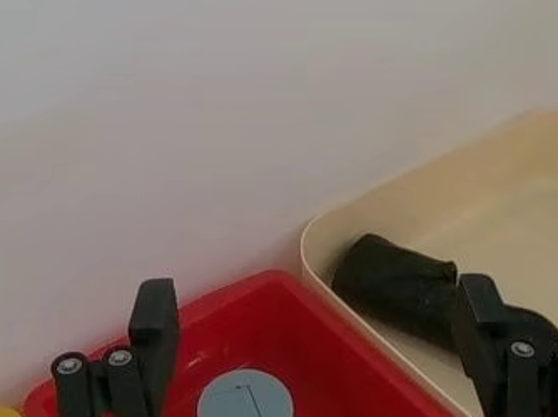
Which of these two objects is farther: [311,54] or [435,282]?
[435,282]

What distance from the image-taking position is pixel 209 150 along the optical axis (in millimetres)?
388

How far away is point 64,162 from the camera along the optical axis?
33.3cm

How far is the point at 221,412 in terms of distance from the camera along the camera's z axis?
1.116 ft

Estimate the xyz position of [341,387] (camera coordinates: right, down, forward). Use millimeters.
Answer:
(40, 114, 413)

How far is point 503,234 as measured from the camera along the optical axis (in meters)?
0.581

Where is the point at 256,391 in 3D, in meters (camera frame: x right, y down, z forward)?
(-0.012, 0.098, 0.350)

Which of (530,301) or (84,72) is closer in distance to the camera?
(84,72)

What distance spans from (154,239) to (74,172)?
7.3 cm

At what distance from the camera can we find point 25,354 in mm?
378

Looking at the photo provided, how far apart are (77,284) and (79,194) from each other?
0.059 m

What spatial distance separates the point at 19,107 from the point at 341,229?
26.1 centimetres

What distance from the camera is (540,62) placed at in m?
0.572

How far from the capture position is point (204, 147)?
15.12 inches

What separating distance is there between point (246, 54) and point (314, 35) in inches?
1.94

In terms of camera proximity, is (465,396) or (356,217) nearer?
(465,396)

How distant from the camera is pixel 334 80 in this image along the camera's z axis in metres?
0.423

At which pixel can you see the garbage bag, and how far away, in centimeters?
(418, 296), 46.4 centimeters
